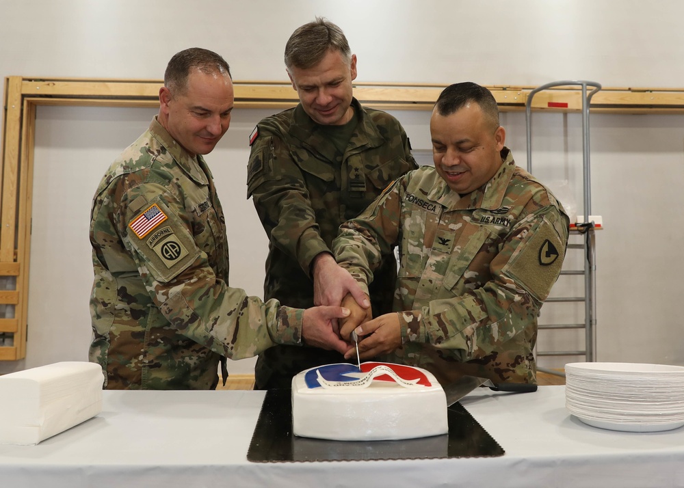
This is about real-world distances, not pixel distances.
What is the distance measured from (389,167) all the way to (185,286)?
0.95 m

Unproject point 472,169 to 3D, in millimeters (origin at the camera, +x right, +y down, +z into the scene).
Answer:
(392, -222, 1778)

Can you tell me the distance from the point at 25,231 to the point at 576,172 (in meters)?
4.35

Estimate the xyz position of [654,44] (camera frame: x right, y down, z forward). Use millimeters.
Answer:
(2550, -1634, 4848)

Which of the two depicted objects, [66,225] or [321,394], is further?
[66,225]

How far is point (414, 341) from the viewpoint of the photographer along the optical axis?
166cm

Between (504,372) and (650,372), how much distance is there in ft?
2.13

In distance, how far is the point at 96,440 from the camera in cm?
113

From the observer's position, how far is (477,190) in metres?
1.85

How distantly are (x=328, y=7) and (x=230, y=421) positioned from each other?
13.2 feet

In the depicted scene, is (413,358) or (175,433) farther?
(413,358)

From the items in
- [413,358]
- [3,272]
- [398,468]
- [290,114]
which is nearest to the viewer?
[398,468]

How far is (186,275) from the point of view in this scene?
5.30ft

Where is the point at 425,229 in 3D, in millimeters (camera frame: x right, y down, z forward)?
(265, -47, 1895)

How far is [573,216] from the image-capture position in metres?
4.43

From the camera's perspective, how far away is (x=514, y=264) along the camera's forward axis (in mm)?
1655

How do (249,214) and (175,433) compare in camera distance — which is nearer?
(175,433)

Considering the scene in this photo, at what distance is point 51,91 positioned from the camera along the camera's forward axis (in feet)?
14.5

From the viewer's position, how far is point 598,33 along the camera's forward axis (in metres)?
4.80

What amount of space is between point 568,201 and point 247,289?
8.38 feet

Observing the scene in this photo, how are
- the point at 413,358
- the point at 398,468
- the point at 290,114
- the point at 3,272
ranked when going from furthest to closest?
the point at 3,272 → the point at 290,114 → the point at 413,358 → the point at 398,468

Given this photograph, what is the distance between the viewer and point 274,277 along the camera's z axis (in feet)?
7.34

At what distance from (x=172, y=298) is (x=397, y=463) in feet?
2.71
